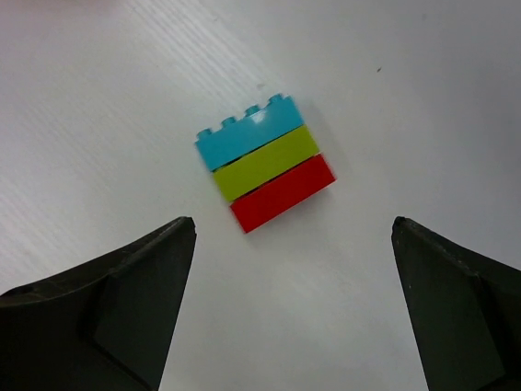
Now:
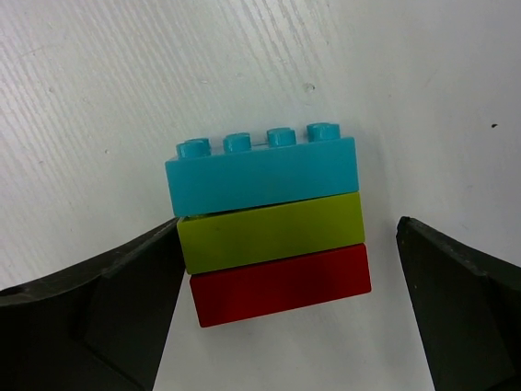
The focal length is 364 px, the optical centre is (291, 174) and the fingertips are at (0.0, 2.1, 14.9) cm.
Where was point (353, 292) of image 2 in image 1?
[325, 183]
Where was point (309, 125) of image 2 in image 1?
[266, 101]
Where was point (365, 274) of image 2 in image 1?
[328, 171]
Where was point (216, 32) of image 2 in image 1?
[197, 74]
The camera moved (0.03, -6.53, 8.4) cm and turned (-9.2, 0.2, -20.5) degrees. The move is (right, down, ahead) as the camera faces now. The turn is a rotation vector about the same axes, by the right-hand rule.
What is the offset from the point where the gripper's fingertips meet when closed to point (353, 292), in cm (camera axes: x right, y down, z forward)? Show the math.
Same point in image 1: (325, 183)
Lens distortion: small
Corrected for the turn = (325, 183) rotated by (9.2, -0.2, 20.5) degrees = (329, 137)
Disparity in y = 137 - 292 = -155 px
Pixels from centre = 137 - 174 = -37 px
Depth = (focal length * move down - pixels from centre * move ahead) / disparity = (364 * (-6.53) - (-37) * 8.4) / (-155) = (-2376.92 - (-310.8)) / (-155) = -2066.12 / (-155) = 13.3 cm
Right of the camera = (x - centre x) * depth / focal length = (353 - 291) * 13.3 / 364 = 2.3 cm
Down from the camera = (y - centre y) * depth / focal length = (292 - 174) * 13.3 / 364 = 4.3 cm
Offset = (right, down, depth) - fingertips = (2.3, 4.3, 13.3) - (0.0, 2.1, 14.9) = (2.3, 2.2, -1.6) cm
Would closing now pinch that exact spot? maybe
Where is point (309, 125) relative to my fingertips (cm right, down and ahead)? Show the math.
Same point in image 1: (266, 101)
Lens distortion: small
Corrected for the turn = (266, 101) rotated by (9.2, -0.2, 20.5) degrees = (303, 34)
Disparity in y = 34 - 125 = -91 px
Pixels from centre = 34 - 174 = -140 px
Depth = (focal length * move down - pixels from centre * move ahead) / disparity = (364 * (-6.53) - (-140) * 8.4) / (-91) = (-2376.92 - (-1176)) / (-91) = -1200.92 / (-91) = 13.2 cm
Right of the camera = (x - centre x) * depth / focal length = (309 - 291) * 13.2 / 364 = 0.7 cm
Down from the camera = (y - centre y) * depth / focal length = (125 - 174) * 13.2 / 364 = -1.8 cm
Offset = (right, down, depth) - fingertips = (0.7, -1.8, 13.2) - (0.0, 2.1, 14.9) = (0.7, -3.9, -1.7) cm
Would closing now pinch that exact spot? no
